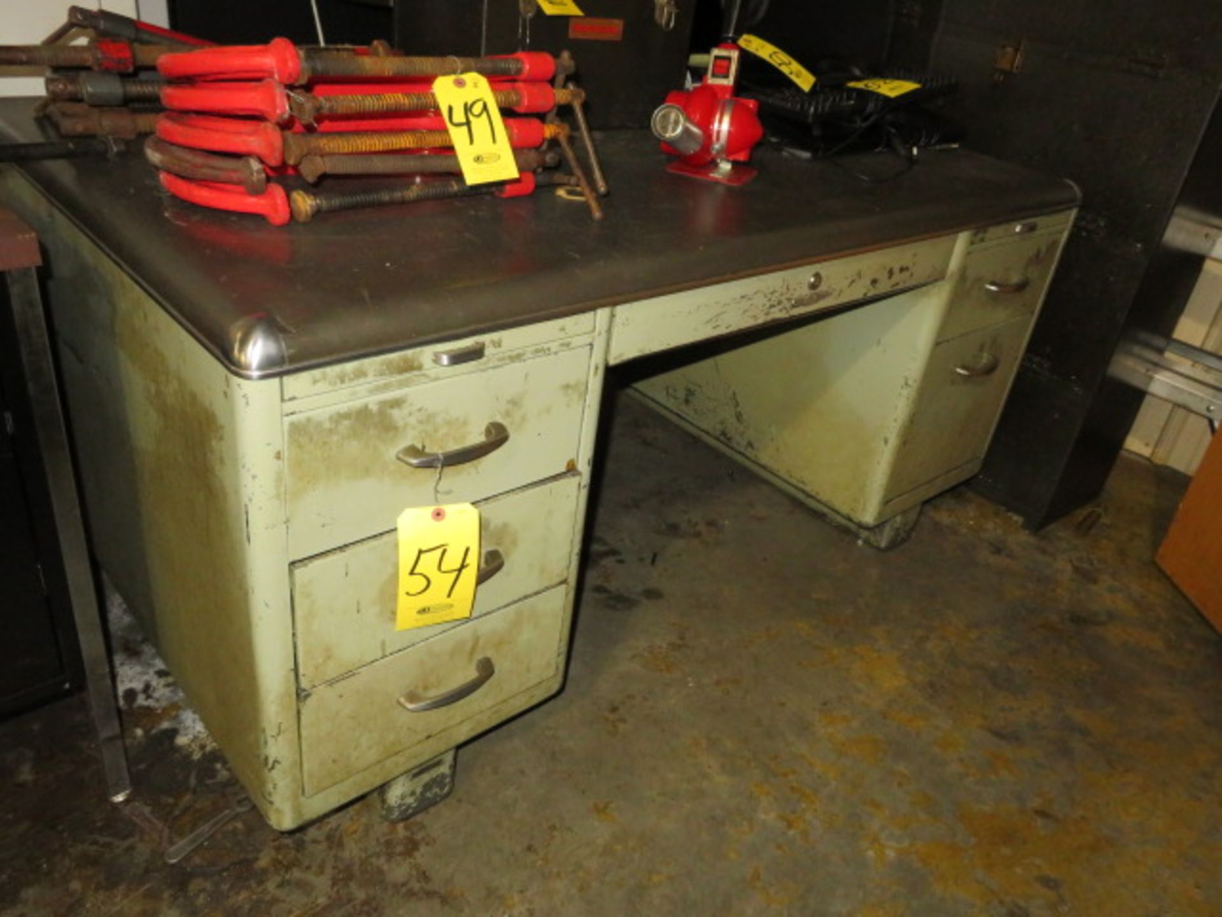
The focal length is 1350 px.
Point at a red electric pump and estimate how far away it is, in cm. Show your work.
Pixel: (710, 123)
Opposite edges: (704, 177), (720, 44)
Apparent size = sqrt((720 - 704)^2 + (177 - 44)^2) = 134 px
Physical size ≈ 22.7 cm
Distance from the camera = focal length * physical size / apparent size = 1350 * 22.7 / 134 = 228.7 cm
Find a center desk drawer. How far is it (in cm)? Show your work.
Pixel: (772, 297)
Opposite edges: (611, 336), (951, 253)
Apparent size = sqrt((951 - 611)^2 + (336 - 253)^2) = 350 px
Physical size ≈ 54.7 cm
Distance from the camera = focal length * physical size / apparent size = 1350 * 54.7 / 350 = 211.0 cm
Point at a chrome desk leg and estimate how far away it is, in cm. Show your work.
Pixel: (67, 525)
Opposite edges: (20, 268), (122, 800)
Apparent size = sqrt((122 - 20)^2 + (800 - 268)^2) = 542 px
Physical size ≈ 73.4 cm
Distance from the camera = focal length * physical size / apparent size = 1350 * 73.4 / 542 = 182.8 cm
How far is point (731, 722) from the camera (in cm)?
237.2
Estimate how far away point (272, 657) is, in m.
1.74
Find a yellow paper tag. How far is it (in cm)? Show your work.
Pixel: (436, 564)
Opposite edges: (424, 626), (450, 504)
Apparent size = sqrt((450 - 424)^2 + (626 - 504)^2) = 125 px
Physical size ≈ 17.0 cm
Distance from the camera = focal length * physical size / apparent size = 1350 * 17.0 / 125 = 183.6 cm
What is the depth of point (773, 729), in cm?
236.9
